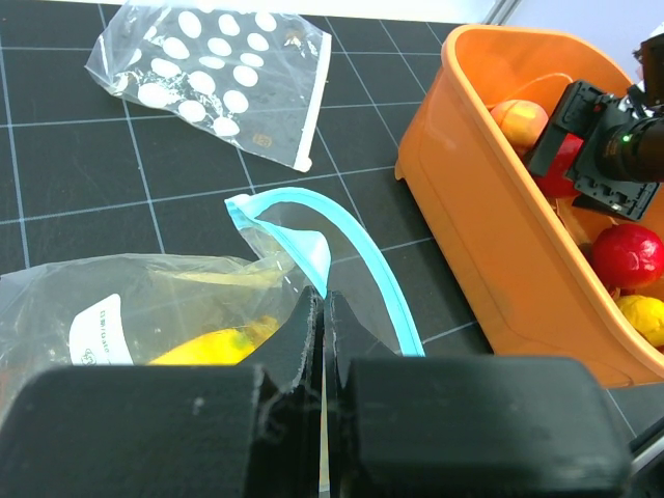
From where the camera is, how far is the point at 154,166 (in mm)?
412

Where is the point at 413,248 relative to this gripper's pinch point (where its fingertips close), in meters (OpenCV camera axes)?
(0.096, -0.021, 0.321)

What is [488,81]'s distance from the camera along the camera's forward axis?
505 millimetres

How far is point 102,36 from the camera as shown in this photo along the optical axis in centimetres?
40.0

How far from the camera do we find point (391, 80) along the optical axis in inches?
24.06

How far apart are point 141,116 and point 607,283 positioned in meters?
0.557

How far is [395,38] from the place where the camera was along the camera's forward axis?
2.195ft

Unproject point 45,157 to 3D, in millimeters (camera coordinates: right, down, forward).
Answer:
(-272, -89, 380)

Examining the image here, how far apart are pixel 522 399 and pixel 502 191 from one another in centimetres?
35.6

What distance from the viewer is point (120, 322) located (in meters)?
0.320

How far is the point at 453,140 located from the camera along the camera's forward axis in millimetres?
402

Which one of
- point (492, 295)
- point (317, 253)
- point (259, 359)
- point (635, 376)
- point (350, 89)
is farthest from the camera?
point (350, 89)

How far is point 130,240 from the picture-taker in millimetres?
369

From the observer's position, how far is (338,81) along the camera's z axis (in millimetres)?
569

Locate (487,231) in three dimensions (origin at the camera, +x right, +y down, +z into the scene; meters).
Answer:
(0.147, -0.019, 0.388)

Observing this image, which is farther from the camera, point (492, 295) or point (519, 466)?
point (492, 295)

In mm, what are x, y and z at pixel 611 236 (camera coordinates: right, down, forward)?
(321, -18, 464)

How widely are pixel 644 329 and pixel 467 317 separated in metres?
0.183

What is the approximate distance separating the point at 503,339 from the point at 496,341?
1.1cm

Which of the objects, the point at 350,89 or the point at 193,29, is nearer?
the point at 193,29

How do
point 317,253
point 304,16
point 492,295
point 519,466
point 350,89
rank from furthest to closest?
point 304,16
point 350,89
point 492,295
point 317,253
point 519,466

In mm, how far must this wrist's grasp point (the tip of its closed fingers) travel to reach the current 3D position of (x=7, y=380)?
280

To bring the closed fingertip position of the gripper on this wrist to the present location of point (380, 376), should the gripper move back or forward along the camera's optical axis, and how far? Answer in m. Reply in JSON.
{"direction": "back", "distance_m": 0.114}

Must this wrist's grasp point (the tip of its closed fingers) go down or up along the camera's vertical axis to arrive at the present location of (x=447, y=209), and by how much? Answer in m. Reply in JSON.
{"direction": "up", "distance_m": 0.063}

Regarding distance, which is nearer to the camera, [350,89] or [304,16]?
[350,89]

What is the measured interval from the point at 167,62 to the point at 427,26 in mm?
486

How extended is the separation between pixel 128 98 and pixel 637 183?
510 mm
